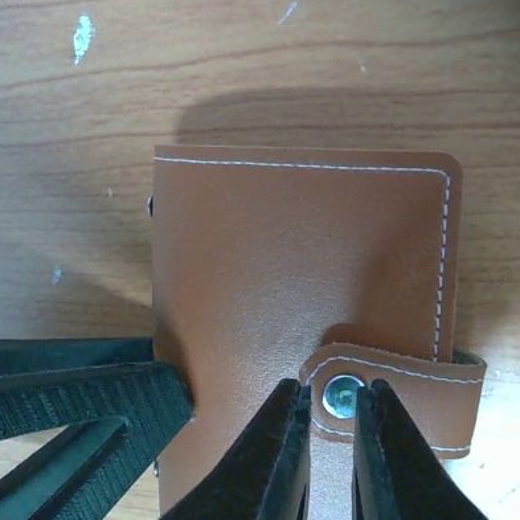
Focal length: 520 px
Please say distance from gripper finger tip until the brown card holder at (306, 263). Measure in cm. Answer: 2.9cm.
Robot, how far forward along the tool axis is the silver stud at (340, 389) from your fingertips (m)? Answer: 0.011m or so.
